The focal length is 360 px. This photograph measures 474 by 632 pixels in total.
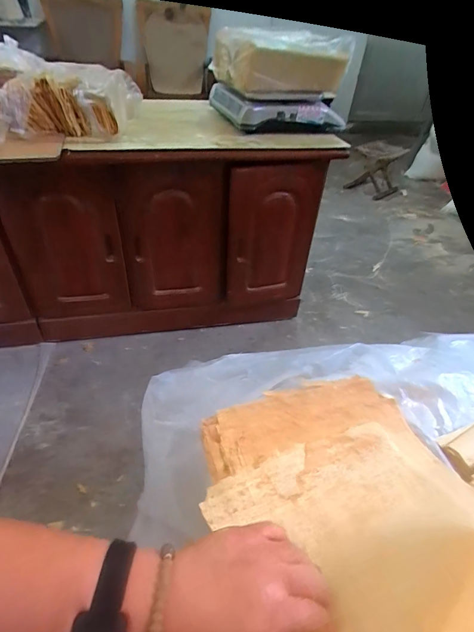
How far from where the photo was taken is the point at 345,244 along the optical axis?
1.95 meters

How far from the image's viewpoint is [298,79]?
3.170ft

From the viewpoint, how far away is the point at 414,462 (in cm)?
47.0

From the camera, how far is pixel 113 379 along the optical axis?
1.23 meters

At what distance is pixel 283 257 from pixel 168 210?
0.41 meters

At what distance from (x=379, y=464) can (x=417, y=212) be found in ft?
6.96

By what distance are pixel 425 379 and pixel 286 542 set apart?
395 millimetres

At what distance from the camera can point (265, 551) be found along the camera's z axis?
314 millimetres

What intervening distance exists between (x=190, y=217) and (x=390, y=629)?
3.486 ft

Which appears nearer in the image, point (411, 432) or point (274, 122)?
point (411, 432)

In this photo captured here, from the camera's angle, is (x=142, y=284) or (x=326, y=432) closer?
(x=326, y=432)

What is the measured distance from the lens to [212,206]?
112.7cm

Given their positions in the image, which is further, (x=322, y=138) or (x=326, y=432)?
(x=322, y=138)

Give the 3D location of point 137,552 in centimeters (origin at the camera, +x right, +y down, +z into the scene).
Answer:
(-8.1, 19.3, 29.4)

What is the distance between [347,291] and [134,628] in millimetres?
1551

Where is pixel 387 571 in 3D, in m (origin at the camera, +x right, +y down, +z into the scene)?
(0.147, 0.249, 0.352)

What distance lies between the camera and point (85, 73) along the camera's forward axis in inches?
40.71

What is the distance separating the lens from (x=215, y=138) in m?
0.97

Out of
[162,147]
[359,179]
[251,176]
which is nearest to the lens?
[162,147]

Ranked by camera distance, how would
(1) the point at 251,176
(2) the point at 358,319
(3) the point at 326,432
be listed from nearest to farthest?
(3) the point at 326,432 < (1) the point at 251,176 < (2) the point at 358,319

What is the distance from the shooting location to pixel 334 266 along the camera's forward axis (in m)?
1.78

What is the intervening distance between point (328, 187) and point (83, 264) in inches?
76.43

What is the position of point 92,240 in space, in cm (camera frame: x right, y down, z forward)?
(-44.1, -23.0, 109.9)
